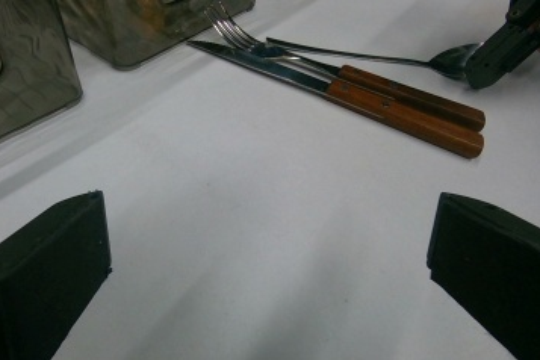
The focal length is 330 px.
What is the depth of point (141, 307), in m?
0.127
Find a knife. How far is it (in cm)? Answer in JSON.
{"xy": [460, 139], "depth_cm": 19.7}
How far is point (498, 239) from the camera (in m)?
0.067
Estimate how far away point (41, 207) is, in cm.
14.8
